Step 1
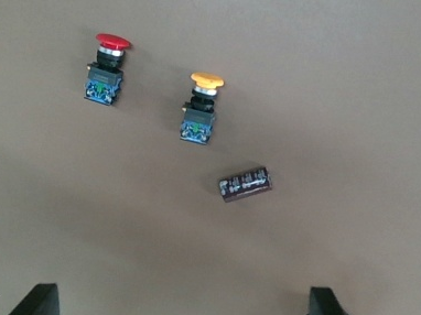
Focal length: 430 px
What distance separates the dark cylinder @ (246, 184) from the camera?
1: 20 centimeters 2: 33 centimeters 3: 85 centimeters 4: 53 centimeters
4: 53 centimeters
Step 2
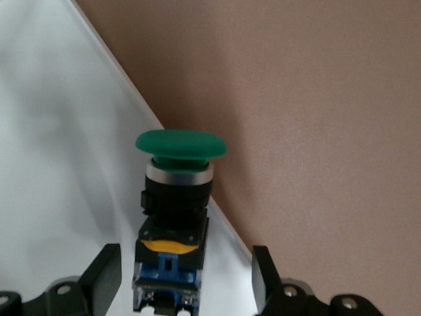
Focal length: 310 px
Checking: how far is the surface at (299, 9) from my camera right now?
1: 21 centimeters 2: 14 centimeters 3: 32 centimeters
1: 21 centimeters
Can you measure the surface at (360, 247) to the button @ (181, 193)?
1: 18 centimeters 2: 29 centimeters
1: 18 centimeters
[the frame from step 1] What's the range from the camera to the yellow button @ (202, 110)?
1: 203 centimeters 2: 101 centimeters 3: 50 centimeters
3: 50 centimeters
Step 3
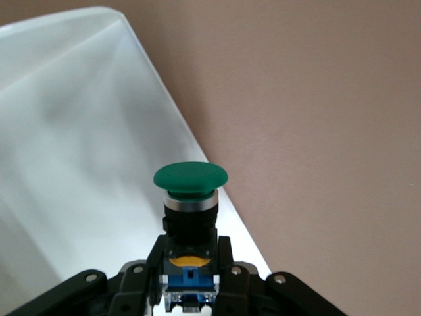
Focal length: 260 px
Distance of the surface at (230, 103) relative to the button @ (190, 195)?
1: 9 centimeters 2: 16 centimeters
2: 16 centimeters
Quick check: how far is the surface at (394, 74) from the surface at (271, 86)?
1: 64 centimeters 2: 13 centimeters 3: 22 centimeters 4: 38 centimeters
2: 13 centimeters
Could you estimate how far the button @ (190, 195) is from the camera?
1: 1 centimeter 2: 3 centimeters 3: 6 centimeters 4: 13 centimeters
4: 13 centimeters
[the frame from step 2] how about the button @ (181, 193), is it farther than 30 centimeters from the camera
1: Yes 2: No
2: No
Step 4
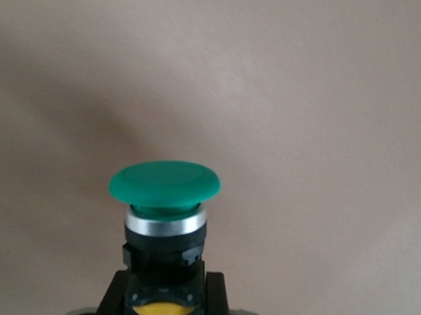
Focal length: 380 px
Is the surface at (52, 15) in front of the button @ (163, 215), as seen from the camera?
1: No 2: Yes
1: No
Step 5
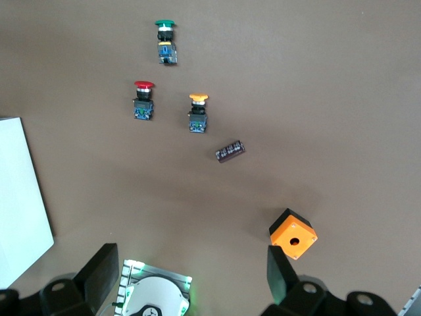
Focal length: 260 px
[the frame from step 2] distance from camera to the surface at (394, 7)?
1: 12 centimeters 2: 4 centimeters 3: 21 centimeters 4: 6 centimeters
3: 21 centimeters
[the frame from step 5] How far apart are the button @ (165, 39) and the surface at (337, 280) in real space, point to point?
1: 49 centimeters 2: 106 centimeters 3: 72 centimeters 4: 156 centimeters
3: 72 centimeters
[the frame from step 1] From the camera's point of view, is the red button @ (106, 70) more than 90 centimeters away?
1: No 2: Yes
1: No
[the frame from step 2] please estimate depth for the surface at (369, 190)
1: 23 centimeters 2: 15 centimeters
1: 23 centimeters
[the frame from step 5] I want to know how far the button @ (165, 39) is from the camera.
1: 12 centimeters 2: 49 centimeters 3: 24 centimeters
2: 49 centimeters
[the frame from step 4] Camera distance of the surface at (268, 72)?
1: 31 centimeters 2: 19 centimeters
1: 31 centimeters
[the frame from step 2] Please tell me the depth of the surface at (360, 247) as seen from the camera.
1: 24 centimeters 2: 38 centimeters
1: 24 centimeters
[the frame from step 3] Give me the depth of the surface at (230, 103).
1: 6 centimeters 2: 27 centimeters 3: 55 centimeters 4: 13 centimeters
2: 27 centimeters
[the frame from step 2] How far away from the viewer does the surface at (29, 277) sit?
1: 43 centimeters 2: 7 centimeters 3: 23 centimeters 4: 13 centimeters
3: 23 centimeters
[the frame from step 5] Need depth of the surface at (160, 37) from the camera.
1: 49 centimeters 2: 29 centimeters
1: 49 centimeters
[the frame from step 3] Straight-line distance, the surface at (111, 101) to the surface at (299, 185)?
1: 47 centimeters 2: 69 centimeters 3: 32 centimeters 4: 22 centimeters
4: 22 centimeters
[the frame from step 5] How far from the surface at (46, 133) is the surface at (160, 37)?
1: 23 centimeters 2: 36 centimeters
2: 36 centimeters
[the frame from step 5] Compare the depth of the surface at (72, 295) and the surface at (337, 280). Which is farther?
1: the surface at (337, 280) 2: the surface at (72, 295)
1: the surface at (337, 280)
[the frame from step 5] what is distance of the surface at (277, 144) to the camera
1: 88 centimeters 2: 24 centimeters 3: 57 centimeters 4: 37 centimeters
3: 57 centimeters
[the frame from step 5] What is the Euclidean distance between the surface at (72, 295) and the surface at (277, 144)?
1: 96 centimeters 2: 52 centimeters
2: 52 centimeters
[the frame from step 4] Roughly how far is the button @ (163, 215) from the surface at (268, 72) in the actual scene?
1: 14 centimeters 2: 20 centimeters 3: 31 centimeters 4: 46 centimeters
2: 20 centimeters
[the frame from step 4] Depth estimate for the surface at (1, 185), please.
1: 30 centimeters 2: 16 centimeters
1: 30 centimeters
